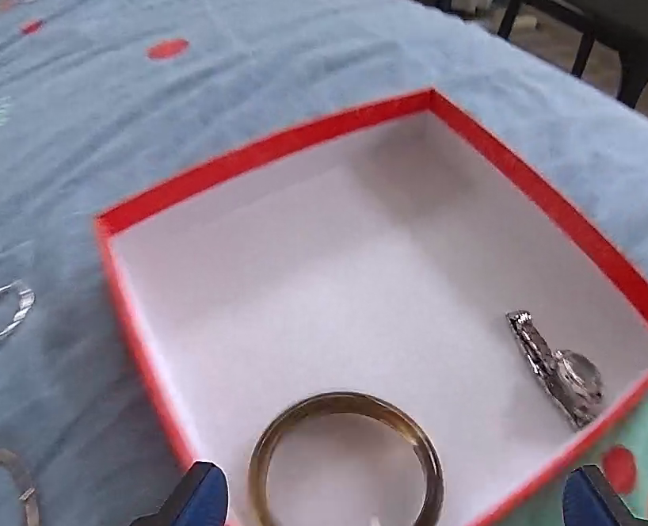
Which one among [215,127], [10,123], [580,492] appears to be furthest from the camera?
[10,123]

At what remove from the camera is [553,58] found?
1.522m

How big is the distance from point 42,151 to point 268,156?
22.0 cm

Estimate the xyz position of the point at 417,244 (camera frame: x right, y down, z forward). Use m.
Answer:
(0.049, -0.010, 0.254)

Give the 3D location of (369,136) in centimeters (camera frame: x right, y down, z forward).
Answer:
(2.5, -7.5, 28.1)

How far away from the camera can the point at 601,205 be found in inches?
10.42

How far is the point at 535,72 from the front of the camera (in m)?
0.394

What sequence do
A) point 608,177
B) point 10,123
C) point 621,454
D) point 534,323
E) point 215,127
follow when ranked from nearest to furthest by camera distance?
1. point 621,454
2. point 534,323
3. point 608,177
4. point 215,127
5. point 10,123

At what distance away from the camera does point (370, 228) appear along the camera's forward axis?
0.861 feet

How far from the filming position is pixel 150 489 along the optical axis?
0.173m

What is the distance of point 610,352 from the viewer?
0.203 meters

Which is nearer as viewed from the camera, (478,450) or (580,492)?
(580,492)

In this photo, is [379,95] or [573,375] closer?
[573,375]

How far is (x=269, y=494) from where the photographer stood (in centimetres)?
17.5

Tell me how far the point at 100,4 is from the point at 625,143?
0.728 metres

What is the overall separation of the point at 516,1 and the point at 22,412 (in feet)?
3.950

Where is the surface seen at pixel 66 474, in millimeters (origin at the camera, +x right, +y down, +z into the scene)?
(-116, 85, 177)

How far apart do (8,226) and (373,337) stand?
10.12 inches

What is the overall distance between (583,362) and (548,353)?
0.68 inches

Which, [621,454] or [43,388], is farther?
[43,388]

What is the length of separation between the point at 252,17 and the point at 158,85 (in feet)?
0.558

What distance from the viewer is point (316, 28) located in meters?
0.450

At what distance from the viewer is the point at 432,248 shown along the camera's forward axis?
25.2cm
